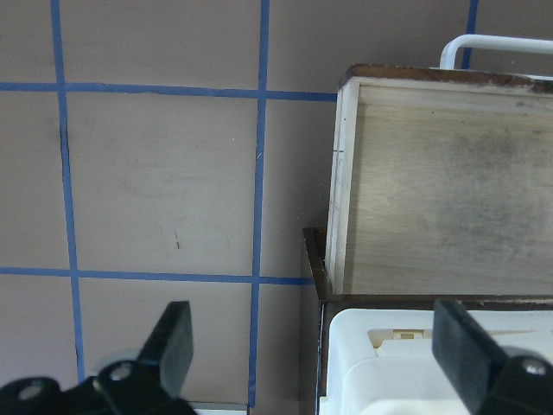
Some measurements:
Prompt: I'm trying to tell which is farther from the camera, the spot at pixel (521, 201) or the spot at pixel (223, 285). Format: JSON
Response: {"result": "spot at pixel (223, 285)"}

Prompt: I'm trying to tell which is farther from the camera, the spot at pixel (169, 72) or the spot at pixel (492, 162). Format: JSON
Response: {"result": "spot at pixel (169, 72)"}

Prompt: Estimate the camera's range to the spot at pixel (473, 254). Answer in cm. No need to be exact. Format: JSON
Response: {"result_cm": 39}

